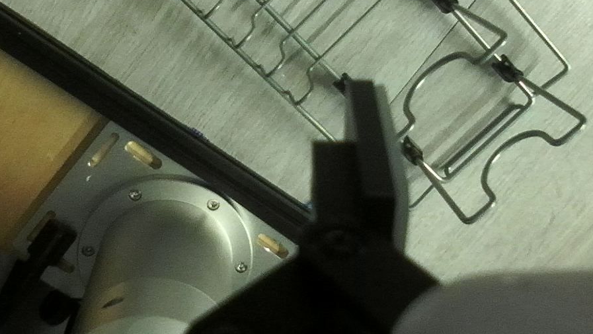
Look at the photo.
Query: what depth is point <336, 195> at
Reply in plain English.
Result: The range from the camera to point <336, 195> is 12.2 centimeters.
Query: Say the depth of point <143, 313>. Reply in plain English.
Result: Point <143, 313> appears at a camera distance of 37.0 centimeters.
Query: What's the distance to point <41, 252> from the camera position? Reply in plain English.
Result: The camera sees point <41, 252> at a depth of 52.5 centimeters.
